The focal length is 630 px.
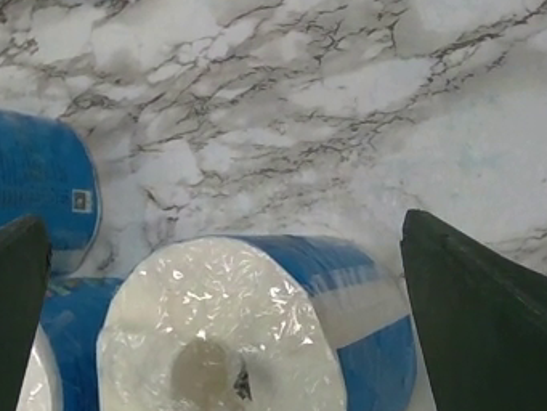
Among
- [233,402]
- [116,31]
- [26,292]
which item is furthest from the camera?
[116,31]

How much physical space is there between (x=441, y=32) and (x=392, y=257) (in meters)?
0.114

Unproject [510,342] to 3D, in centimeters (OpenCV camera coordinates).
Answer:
(3.3, 1.9, 9.1)

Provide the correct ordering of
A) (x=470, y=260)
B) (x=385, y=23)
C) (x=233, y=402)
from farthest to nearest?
(x=385, y=23) → (x=233, y=402) → (x=470, y=260)

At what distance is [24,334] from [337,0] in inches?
10.19

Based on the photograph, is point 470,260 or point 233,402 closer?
point 470,260

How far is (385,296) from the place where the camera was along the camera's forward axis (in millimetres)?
287

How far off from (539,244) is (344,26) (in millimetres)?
146

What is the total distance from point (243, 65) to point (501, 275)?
0.274 metres

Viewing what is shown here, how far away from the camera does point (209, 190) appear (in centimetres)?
36.1

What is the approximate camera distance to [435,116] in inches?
12.21

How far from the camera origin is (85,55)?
40.4 cm

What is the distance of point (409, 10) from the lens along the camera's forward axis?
1.042 feet

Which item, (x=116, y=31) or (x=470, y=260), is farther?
(x=116, y=31)

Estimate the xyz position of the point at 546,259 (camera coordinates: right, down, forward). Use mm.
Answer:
(121, 23, 288)

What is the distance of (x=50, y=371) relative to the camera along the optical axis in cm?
27.3

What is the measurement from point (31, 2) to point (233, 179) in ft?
0.690

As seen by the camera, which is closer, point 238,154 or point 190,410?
point 190,410

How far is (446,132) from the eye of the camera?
0.308 m

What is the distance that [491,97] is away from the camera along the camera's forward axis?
30.0 cm

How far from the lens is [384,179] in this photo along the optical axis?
0.320 meters

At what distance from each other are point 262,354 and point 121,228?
0.609 feet

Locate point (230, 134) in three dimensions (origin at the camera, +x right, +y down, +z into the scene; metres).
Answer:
(-0.025, -0.041, 0.357)
